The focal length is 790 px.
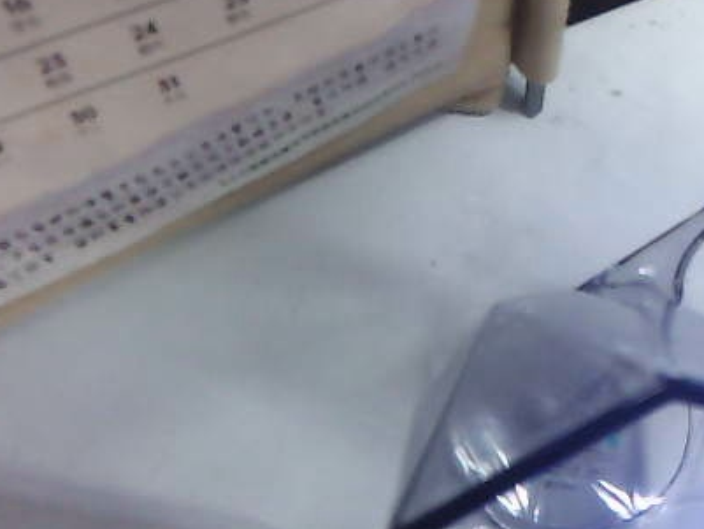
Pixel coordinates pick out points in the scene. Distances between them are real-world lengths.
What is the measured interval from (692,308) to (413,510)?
84 mm

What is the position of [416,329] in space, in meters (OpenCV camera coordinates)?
(0.015, 0.015, 0.186)

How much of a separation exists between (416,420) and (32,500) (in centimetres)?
8.2

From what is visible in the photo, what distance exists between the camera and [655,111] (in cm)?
19.8

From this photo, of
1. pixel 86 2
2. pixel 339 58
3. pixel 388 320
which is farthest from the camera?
pixel 388 320

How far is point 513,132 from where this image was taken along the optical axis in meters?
0.195

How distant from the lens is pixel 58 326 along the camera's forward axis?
0.182 m

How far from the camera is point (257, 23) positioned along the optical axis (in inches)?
5.05

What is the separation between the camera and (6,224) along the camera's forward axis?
0.141 meters

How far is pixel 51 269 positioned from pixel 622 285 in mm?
127

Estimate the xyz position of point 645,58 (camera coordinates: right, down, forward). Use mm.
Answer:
(76, -54, 200)

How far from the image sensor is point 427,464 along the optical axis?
7.16 inches

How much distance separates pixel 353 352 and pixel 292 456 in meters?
0.026

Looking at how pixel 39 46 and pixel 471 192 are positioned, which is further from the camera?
pixel 471 192

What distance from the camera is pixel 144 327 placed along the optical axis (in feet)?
0.601

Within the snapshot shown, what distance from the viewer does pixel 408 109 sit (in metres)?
0.178

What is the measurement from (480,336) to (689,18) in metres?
0.102

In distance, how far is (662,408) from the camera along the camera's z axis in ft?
0.614

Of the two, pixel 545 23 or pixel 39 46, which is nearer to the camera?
pixel 39 46

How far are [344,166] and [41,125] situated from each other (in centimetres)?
7.8

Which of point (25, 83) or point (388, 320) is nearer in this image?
point (25, 83)

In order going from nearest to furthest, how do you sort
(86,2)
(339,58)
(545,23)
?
(86,2) < (339,58) < (545,23)

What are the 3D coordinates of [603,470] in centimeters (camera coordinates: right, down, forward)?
(5.9, 4.9, 18.4)
